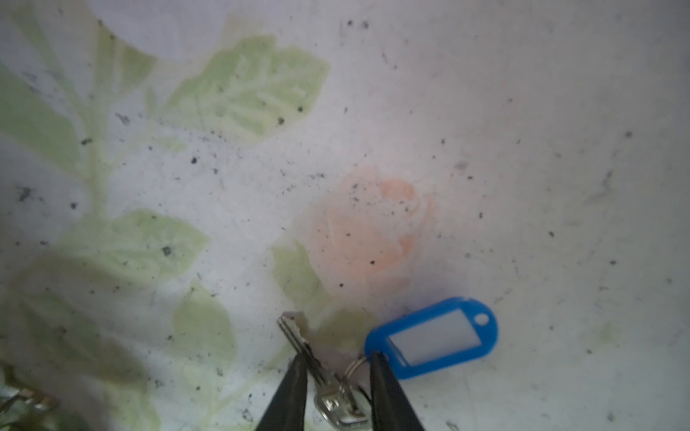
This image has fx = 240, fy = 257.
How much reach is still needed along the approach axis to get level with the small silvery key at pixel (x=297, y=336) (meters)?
0.007 m

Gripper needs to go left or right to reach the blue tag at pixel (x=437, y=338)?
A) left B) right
B)

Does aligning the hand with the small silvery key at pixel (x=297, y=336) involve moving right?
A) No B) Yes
A)

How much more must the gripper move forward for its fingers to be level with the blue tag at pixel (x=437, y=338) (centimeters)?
0.7 cm

